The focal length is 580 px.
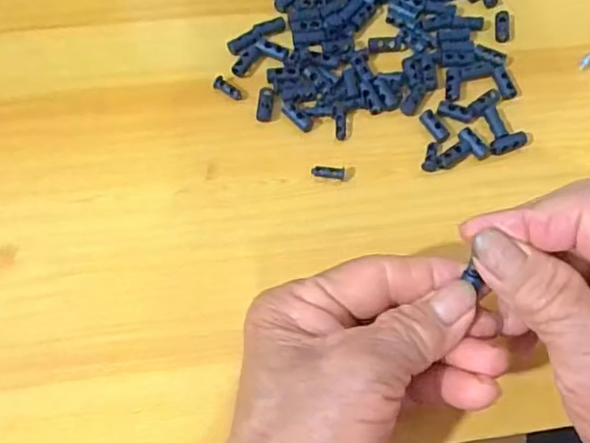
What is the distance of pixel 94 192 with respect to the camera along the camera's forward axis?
0.287 metres

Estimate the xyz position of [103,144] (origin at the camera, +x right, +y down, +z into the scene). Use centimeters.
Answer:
(-9.8, -3.9, 29.7)

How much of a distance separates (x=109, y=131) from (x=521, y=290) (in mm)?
213

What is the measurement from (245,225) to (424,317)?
0.108m

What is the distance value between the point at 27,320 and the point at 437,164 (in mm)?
209

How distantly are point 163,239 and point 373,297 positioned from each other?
114 mm

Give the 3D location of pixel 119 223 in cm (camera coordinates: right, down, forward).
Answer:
(-8.5, 0.1, 28.0)

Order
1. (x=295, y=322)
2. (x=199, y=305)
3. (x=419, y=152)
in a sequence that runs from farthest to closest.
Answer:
(x=419, y=152), (x=199, y=305), (x=295, y=322)

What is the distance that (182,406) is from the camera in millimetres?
245

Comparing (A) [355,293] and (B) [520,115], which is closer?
(A) [355,293]

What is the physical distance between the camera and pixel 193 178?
0.958 ft

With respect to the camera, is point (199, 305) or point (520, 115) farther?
point (520, 115)

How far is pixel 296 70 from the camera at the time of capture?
1.031ft

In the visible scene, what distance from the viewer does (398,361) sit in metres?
0.190

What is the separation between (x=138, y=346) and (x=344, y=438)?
4.63 inches

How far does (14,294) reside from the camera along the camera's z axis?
266mm

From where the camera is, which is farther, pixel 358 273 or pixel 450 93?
pixel 450 93

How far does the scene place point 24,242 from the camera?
276 mm

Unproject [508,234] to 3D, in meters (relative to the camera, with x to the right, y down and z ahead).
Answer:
(0.075, 0.004, 0.205)

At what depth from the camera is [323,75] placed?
1.029 ft

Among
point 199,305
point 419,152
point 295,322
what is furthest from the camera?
point 419,152

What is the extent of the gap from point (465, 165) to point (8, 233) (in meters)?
0.230

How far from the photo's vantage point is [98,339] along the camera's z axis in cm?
25.6
